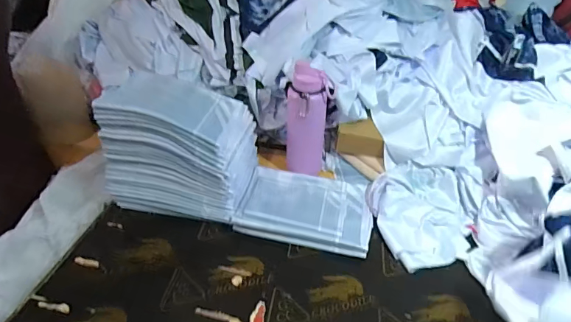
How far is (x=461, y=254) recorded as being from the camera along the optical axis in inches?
33.77

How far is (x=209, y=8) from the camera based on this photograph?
3.567 ft

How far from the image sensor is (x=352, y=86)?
0.942m

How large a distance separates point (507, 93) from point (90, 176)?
981mm

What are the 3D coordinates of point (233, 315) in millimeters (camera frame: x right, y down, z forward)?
(-92, 273, 738)

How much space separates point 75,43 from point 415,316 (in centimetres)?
108.7

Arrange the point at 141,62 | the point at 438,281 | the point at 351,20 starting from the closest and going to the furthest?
the point at 438,281, the point at 351,20, the point at 141,62

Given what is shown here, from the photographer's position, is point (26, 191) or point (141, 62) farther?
point (26, 191)

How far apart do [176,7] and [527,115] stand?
901mm

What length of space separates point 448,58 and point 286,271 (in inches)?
25.30

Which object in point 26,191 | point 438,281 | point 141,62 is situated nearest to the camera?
point 438,281

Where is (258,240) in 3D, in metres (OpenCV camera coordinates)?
(-0.058, 0.170, 0.887)

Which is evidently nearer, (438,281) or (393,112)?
(438,281)

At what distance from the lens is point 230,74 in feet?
3.507

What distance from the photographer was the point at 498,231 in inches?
34.35

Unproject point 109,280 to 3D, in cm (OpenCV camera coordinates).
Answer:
(-32.7, 22.2, 78.4)

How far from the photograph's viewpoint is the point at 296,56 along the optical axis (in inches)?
39.58

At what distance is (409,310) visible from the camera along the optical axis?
760 mm

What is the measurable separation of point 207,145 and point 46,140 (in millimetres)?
623

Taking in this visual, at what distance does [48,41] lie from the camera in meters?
1.096

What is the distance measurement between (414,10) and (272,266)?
0.727 m

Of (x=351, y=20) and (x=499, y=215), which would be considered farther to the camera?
(x=351, y=20)

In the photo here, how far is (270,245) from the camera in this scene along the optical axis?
34.71 inches
